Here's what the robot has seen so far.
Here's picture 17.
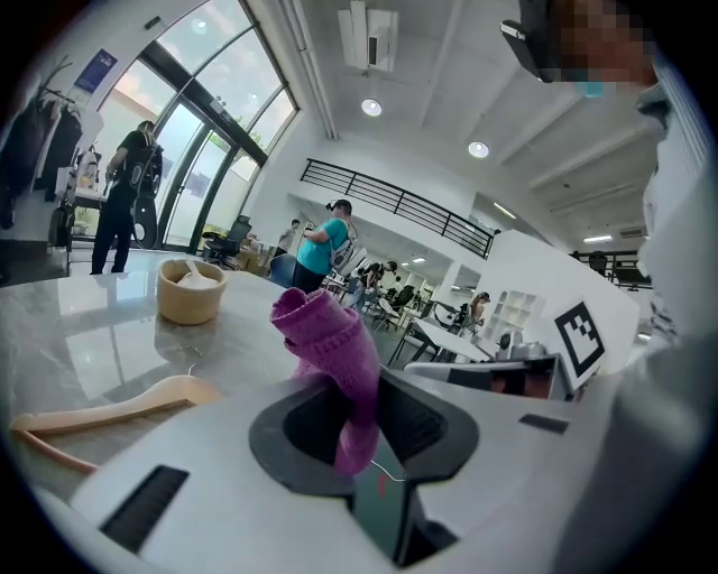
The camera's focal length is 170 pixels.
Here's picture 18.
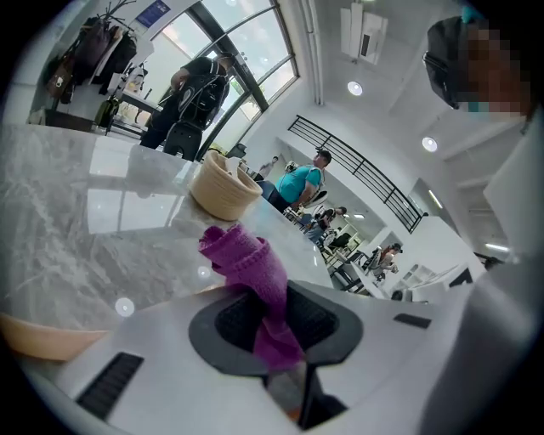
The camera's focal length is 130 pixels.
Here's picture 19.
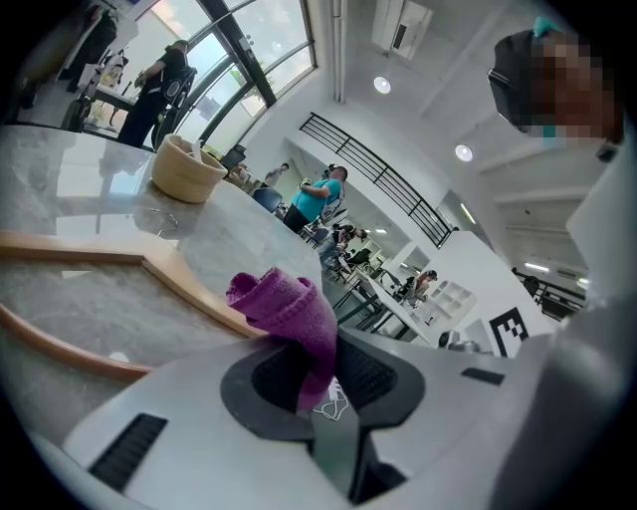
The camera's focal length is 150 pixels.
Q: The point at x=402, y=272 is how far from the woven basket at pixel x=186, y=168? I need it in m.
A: 8.1 metres
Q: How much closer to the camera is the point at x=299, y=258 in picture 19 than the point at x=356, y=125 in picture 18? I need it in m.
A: 3.1 metres
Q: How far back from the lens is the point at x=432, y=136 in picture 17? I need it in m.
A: 3.9 metres
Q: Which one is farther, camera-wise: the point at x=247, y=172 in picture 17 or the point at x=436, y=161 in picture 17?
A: the point at x=436, y=161 in picture 17
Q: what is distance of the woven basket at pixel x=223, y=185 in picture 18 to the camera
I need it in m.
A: 0.2 metres
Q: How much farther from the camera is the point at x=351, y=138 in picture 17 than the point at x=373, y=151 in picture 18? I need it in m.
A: 0.7 metres
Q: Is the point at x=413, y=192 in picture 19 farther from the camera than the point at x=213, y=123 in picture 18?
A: yes
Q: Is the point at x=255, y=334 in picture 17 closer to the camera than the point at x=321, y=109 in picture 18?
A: yes
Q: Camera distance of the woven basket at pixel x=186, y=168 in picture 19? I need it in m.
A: 0.2 metres
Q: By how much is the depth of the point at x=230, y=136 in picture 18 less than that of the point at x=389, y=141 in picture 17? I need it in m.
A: 0.8 metres
